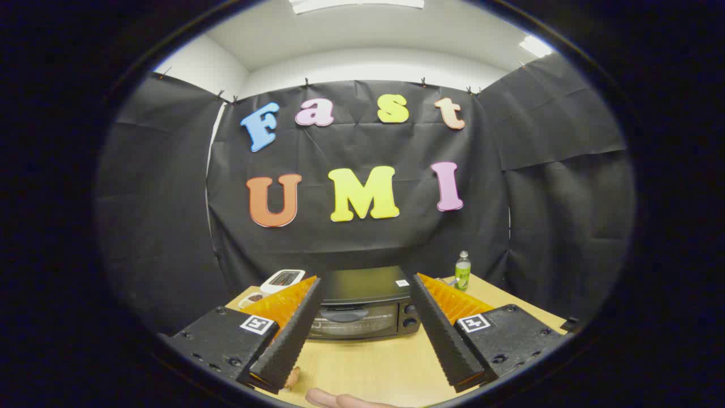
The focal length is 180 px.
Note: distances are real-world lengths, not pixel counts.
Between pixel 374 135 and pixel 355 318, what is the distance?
942 mm

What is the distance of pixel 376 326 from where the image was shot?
1.192ft

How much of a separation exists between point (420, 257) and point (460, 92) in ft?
4.452

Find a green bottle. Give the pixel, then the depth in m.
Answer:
(463,271), 0.554 m

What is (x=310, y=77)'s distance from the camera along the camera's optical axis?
933 millimetres

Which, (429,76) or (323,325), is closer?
(323,325)

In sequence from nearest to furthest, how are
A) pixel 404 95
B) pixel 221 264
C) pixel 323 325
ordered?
pixel 323 325 < pixel 221 264 < pixel 404 95

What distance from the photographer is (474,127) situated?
0.909 m

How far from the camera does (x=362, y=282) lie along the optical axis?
47.7 centimetres

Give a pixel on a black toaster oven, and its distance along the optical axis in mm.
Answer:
[362, 309], 352 mm

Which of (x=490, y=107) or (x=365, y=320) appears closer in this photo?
(x=365, y=320)

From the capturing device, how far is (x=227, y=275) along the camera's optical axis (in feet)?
2.486

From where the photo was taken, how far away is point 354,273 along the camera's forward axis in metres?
0.552

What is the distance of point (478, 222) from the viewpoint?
88.4 centimetres

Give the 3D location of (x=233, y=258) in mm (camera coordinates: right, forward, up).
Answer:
(-764, 785, -338)

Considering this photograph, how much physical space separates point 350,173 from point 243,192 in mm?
612

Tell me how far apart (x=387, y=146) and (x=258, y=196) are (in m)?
0.755

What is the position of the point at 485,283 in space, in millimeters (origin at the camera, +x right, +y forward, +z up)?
(503, 586, -375)

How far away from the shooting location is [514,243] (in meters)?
0.790

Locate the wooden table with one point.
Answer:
[374,362]
